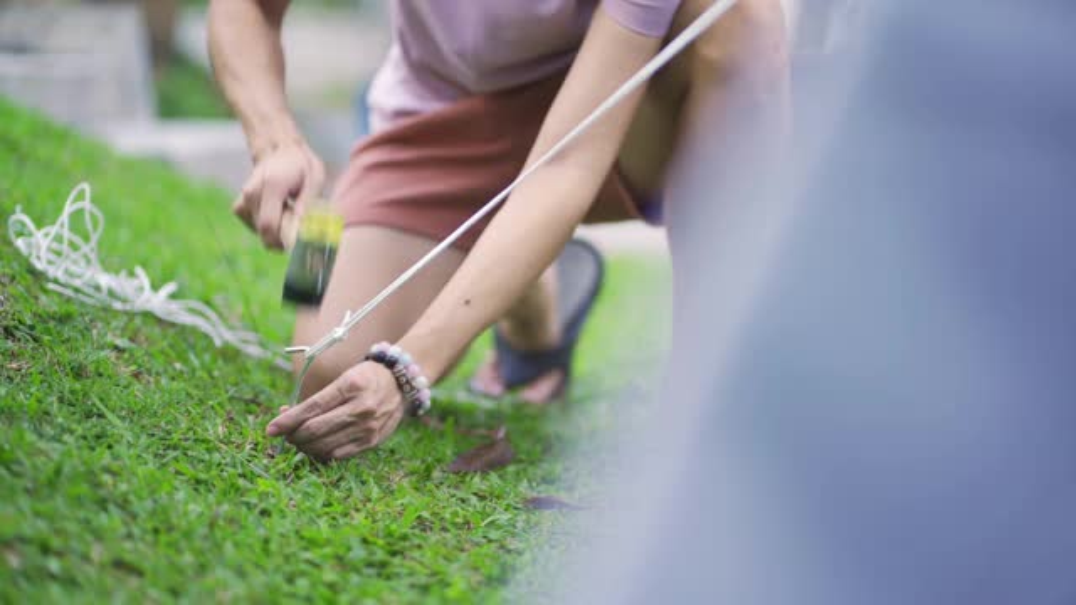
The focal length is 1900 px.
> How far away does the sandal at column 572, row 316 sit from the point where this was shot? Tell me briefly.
The depth is 222 cm.
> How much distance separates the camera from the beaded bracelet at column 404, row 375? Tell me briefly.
It's roughly 148 cm from the lens.
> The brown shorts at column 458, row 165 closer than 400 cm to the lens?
yes
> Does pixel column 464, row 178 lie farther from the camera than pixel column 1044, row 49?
yes
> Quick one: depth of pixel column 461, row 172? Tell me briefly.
Roughly 183 cm.
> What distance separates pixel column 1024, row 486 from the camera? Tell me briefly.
139 cm.
